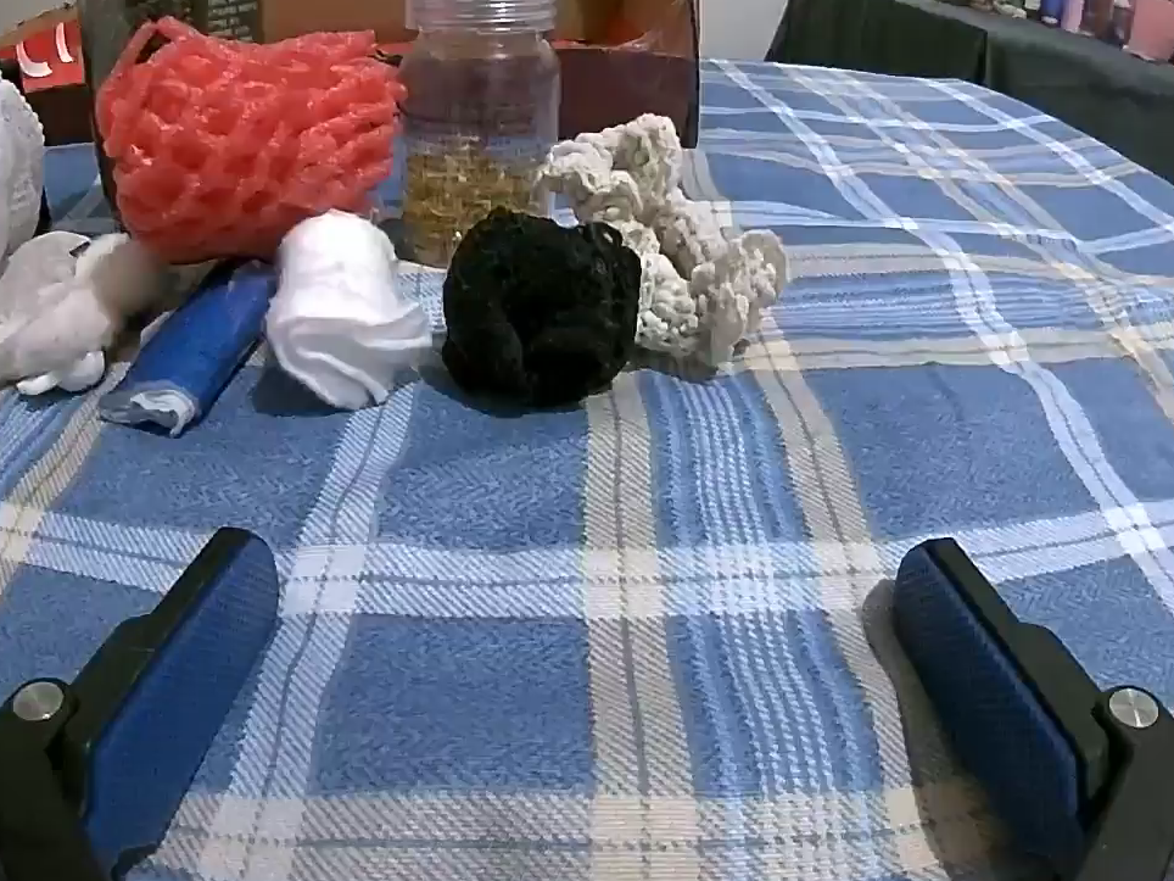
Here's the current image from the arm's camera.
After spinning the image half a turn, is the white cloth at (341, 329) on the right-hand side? yes
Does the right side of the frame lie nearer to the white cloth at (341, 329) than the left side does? no
